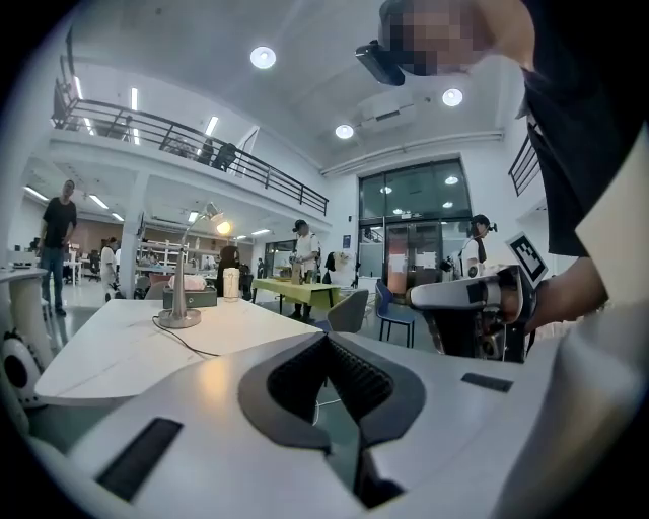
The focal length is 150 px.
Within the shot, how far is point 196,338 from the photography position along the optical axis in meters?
0.320

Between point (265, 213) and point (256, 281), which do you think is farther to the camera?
point (265, 213)

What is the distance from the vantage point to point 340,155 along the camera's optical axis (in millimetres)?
5128

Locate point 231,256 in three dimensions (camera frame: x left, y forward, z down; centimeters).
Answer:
(104.8, 158.8, -1.9)

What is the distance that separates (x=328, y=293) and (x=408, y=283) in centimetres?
314.9

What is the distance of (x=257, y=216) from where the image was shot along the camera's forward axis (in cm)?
433.6

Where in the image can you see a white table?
(112, 350)

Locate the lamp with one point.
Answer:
(178, 293)

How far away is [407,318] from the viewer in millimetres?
1595

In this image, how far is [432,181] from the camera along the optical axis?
384.5 centimetres

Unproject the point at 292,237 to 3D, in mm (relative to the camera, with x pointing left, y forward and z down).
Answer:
(1378, 6526, -906)

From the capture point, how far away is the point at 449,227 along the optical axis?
11.595 feet

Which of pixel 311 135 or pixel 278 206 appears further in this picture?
pixel 311 135

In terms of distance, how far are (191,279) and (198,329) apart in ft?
1.049

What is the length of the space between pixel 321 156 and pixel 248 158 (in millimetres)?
2936

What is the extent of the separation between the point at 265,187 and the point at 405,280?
15.411 ft

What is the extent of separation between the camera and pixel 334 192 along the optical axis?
5.613 meters

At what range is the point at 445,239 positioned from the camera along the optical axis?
3592 mm

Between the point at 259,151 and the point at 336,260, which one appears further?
the point at 336,260
